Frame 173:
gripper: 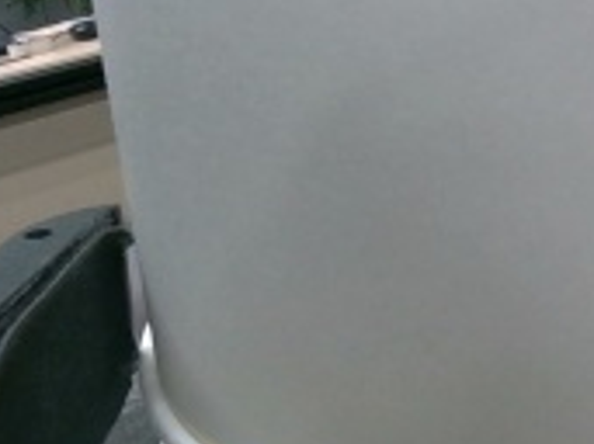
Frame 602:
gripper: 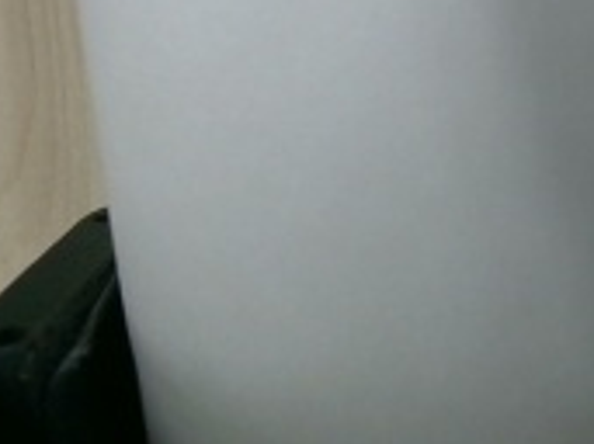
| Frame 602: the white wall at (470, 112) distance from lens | 51mm. |
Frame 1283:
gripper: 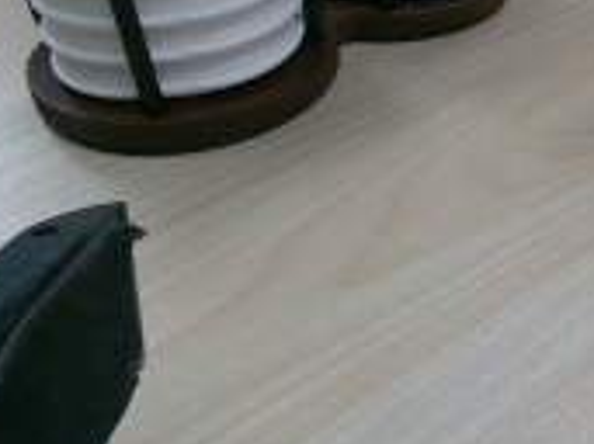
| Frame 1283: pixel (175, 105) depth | 235mm. |
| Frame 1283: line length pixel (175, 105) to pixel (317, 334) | 96mm. |
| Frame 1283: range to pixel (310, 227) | 203mm. |
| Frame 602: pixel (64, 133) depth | 181mm. |
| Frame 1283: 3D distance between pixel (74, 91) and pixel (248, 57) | 57mm. |
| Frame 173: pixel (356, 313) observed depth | 56mm. |
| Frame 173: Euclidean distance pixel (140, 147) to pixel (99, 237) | 32mm. |
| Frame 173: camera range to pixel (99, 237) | 94mm. |
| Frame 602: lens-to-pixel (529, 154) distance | 51mm. |
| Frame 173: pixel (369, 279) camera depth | 54mm. |
